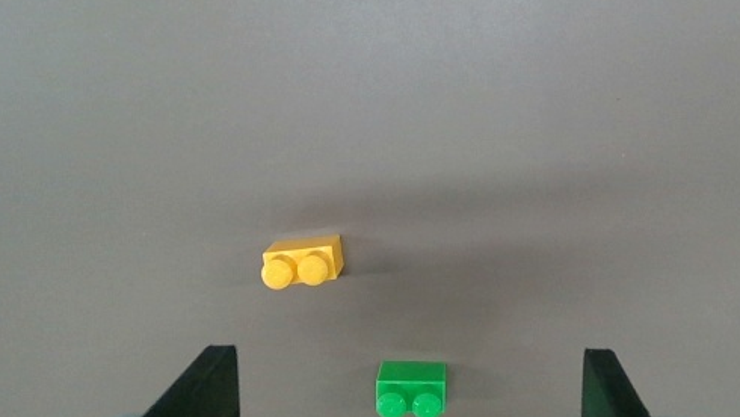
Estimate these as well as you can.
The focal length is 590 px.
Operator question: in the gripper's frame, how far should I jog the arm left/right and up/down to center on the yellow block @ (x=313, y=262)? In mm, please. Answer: left: 108 mm; down: 71 mm
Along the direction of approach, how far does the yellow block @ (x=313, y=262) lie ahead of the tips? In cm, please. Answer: 33.2 cm
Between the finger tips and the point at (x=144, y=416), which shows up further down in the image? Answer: the point at (x=144, y=416)
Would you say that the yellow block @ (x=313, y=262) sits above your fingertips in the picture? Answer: yes
